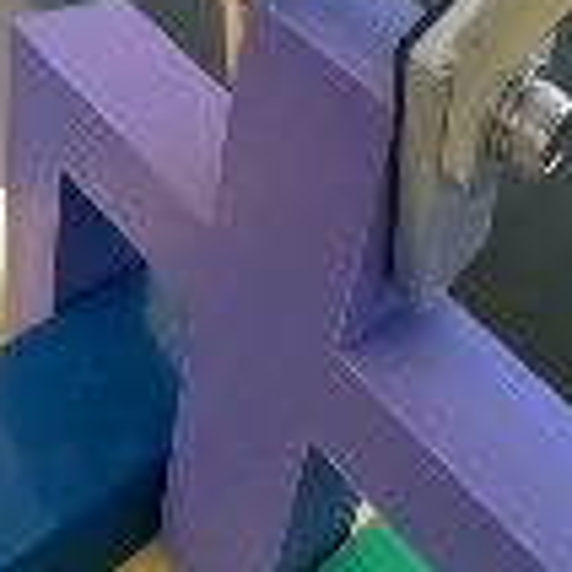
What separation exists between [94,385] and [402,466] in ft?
0.265

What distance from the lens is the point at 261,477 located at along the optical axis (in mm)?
159

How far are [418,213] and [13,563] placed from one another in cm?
9.4

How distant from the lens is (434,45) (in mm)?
112

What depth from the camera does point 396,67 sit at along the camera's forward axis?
11.6 centimetres

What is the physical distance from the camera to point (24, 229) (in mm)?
198

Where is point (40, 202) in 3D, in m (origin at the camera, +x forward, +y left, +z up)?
(0.188, 0.054, 0.014)

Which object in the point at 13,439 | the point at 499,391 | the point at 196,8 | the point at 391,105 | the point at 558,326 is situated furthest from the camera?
the point at 196,8

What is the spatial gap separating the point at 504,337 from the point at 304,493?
16.7cm

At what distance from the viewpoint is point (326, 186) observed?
0.130m

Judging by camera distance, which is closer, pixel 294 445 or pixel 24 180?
pixel 294 445

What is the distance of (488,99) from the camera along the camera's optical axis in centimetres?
10.7

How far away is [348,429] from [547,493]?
0.033 metres

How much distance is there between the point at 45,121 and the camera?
179 mm

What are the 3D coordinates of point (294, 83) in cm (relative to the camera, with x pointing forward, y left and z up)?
(13.0, -0.1, 2.3)

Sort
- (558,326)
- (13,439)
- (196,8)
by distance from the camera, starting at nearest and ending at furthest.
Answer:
(13,439), (558,326), (196,8)

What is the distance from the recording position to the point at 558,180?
0.943 ft

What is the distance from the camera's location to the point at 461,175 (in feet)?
0.371

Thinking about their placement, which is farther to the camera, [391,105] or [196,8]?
[196,8]

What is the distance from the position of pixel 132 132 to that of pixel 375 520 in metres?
0.081

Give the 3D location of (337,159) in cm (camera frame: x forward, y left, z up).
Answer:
(12.7, -0.8, 1.4)
